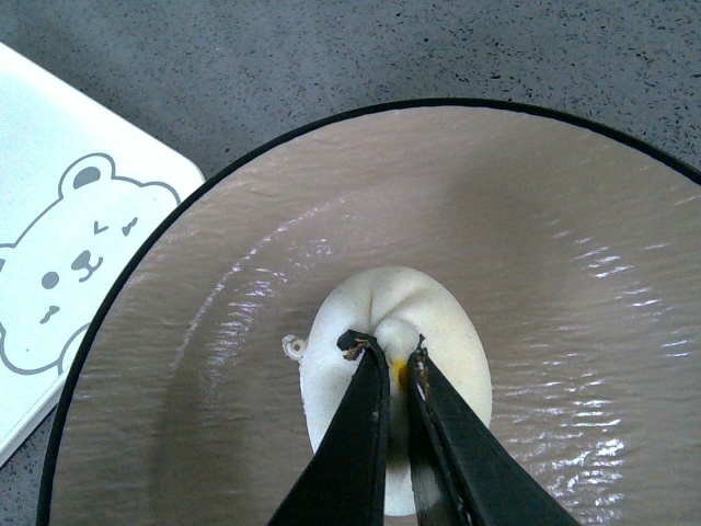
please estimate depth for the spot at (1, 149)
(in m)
0.269 m
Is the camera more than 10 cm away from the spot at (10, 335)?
yes
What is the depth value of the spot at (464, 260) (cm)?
15.6 cm
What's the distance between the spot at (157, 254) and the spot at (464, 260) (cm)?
10.9 cm
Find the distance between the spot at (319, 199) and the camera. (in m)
0.165 m
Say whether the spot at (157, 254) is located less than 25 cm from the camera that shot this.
yes
